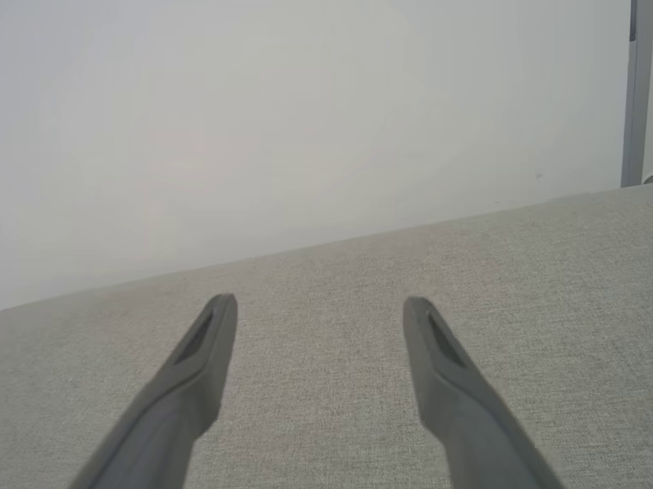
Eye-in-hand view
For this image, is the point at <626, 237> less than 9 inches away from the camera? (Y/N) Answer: N
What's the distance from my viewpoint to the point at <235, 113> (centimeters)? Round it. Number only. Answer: 53
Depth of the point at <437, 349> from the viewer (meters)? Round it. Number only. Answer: 0.09
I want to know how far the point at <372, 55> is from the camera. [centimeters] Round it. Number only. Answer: 49
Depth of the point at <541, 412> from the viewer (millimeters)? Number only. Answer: 218
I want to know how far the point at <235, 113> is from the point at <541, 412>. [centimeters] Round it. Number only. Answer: 46
